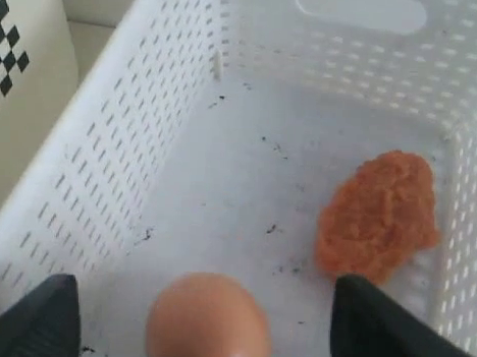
Input: How far does the hand have to reach forward to get level with the egg seen at (x=208, y=339)? A rough figure will do.
Output: 1in more.
